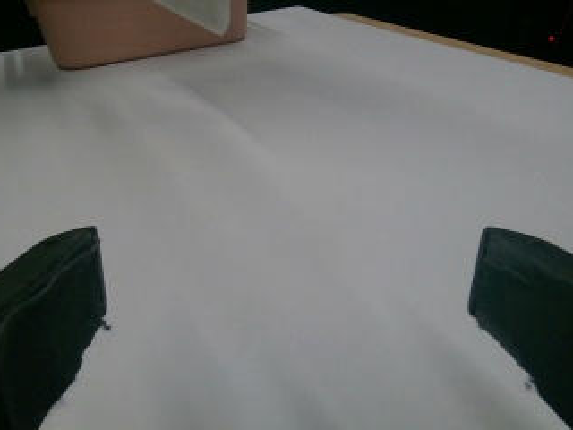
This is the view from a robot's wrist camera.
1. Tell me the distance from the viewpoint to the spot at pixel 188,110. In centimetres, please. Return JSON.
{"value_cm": 33.1}
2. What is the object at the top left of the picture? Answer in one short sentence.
It is a pinkish-brown container with something pale hanging over its edge.
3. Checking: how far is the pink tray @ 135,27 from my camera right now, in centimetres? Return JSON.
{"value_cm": 41.6}
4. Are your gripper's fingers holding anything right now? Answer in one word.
No
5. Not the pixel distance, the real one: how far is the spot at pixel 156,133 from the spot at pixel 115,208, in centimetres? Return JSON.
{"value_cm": 9.6}
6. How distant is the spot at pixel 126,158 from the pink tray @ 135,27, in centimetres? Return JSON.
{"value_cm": 23.0}
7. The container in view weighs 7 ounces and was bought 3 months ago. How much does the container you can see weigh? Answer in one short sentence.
The container weighs 7 ounces.
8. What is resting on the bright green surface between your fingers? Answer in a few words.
Nothing; the surface is white.
